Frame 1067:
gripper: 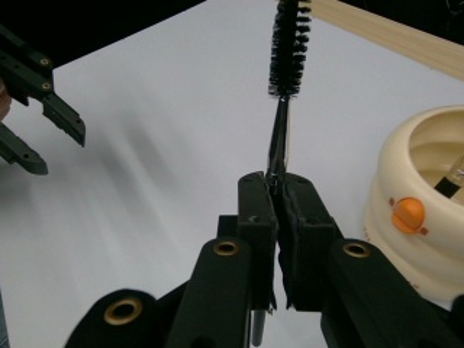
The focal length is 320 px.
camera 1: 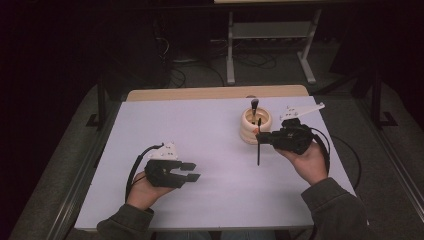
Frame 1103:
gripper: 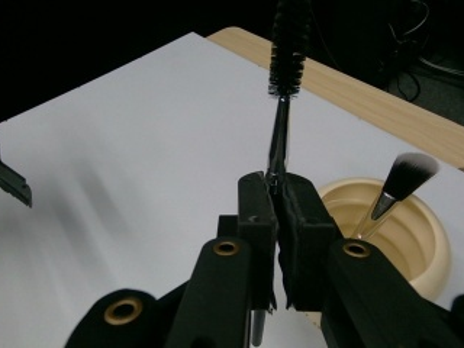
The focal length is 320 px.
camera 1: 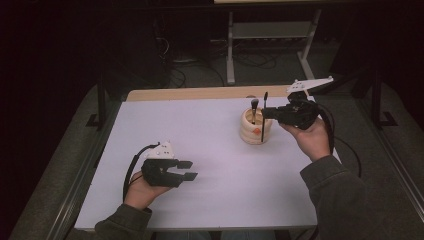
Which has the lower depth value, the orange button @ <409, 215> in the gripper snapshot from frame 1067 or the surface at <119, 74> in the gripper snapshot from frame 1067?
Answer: The orange button @ <409, 215> in the gripper snapshot from frame 1067.
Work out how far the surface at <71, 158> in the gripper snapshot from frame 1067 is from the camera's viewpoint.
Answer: About 373mm.
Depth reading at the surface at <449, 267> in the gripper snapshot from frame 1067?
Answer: About 172mm.
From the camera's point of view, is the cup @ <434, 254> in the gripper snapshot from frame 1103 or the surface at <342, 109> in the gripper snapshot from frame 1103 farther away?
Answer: The surface at <342, 109> in the gripper snapshot from frame 1103.
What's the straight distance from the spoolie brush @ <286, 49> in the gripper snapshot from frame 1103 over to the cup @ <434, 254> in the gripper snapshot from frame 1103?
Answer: About 166mm.
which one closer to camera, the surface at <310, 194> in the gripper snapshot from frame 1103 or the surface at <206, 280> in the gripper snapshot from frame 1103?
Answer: The surface at <206, 280> in the gripper snapshot from frame 1103.
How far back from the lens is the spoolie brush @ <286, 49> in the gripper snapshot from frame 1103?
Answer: About 94mm.
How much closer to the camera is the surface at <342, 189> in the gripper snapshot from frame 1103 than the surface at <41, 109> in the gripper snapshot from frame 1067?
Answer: 216mm.
